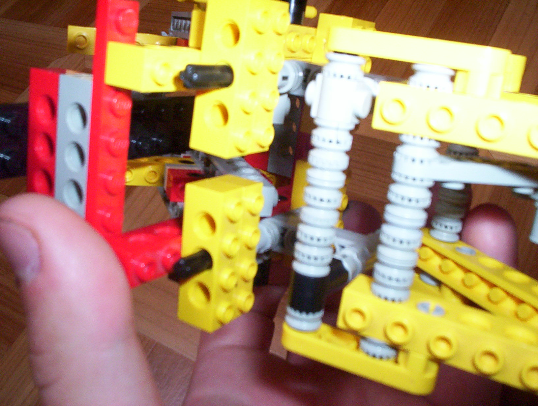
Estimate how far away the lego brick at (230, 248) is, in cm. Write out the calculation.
Edge pixels: (226, 174), (213, 331)
Physical size ≈ 3.6 cm
Size in pixels = √((226 - 213)² + (331 - 174)²) = 158 px
Focal length ≈ 590 px
Depth = focal length × physical size / size in pixels = 590 × 3.6 / 158 = 13.4 cm
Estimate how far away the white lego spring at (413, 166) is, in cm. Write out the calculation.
Edge pixels: (434, 66), (389, 300)
Physical size ≈ 4.3 cm
Size in pixels = √((434 - 389)² + (300 - 66)²) = 238 px
Depth = focal length × physical size / size in pixels = 590 × 4.3 / 238 = 10.7 cm
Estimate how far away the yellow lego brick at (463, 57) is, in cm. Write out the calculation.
Edge pixels: (327, 47), (521, 76)
Physical size ≈ 3.4 cm
Size in pixels = √((521 - 327)² + (76 - 47)²) = 196 px
Depth = focal length × physical size / size in pixels = 590 × 3.4 / 196 = 10.2 cm
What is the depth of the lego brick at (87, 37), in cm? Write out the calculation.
Edge pixels: (67, 32), (175, 44)
Physical size ≈ 3.4 cm
Size in pixels = √((175 - 67)² + (44 - 32)²) = 109 px
Depth = focal length × physical size / size in pixels = 590 × 3.4 / 109 = 18.4 cm
